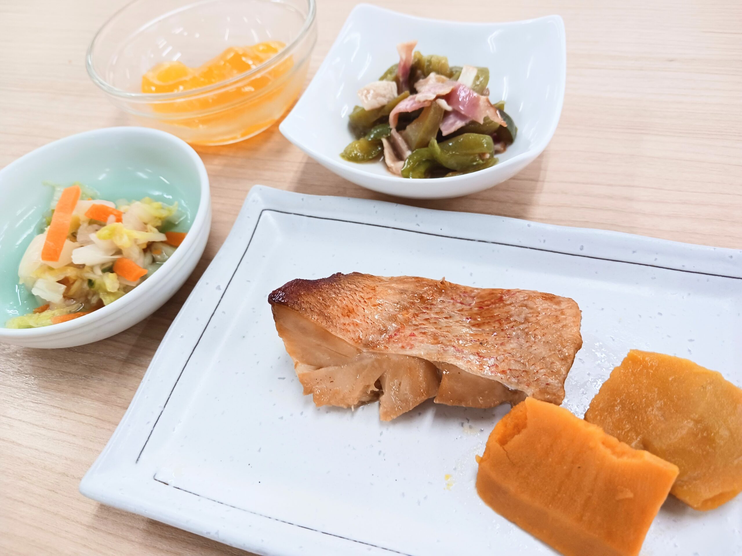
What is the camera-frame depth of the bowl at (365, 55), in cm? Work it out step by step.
Opposite edges: (280, 124), (558, 122)
Actual span across the view: about 13.0 cm
Span in the image = sqrt((558 - 280)^2 + (124 - 122)^2) = 278 px
Focal length: about 580 px
Distance = focal length * actual span / span in the image = 580 * 13.0 / 278 = 27.1 cm
